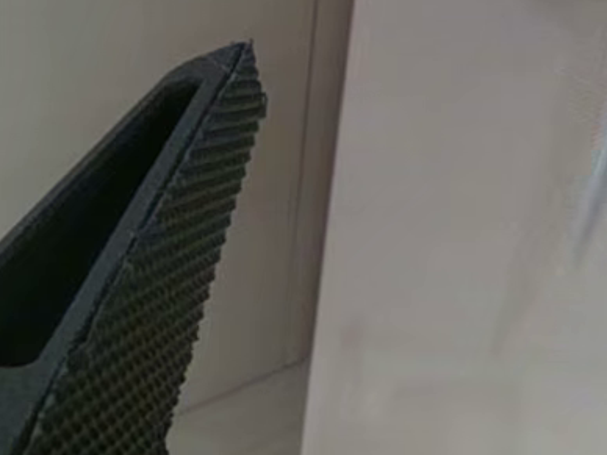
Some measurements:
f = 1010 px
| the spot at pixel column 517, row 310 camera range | 34.4 centimetres |
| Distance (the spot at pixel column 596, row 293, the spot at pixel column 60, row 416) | 24.8 centimetres |
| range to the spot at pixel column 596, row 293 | 30.7 centimetres |
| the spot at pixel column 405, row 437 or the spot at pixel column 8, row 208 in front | the spot at pixel column 405, row 437 |
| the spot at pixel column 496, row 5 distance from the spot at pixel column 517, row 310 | 11.2 centimetres |
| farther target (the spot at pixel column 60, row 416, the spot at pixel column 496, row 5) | the spot at pixel column 496, row 5 |
